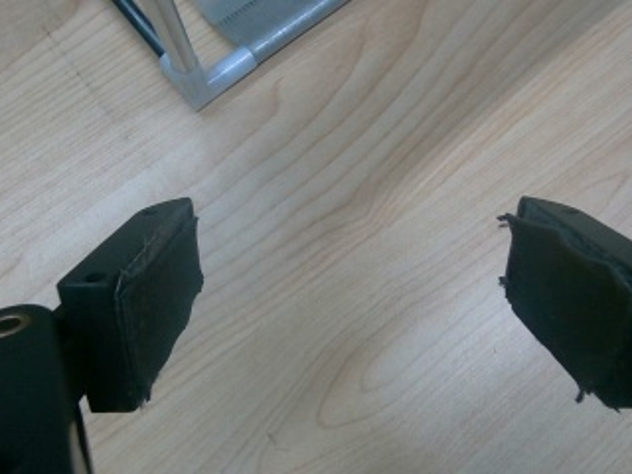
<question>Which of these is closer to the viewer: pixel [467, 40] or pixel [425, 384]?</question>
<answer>Pixel [425, 384]</answer>
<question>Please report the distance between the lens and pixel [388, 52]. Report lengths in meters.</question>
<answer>0.203 m</answer>
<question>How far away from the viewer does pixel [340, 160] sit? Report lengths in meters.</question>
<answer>0.191 m</answer>
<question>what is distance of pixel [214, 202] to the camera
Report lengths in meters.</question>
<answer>0.187 m</answer>
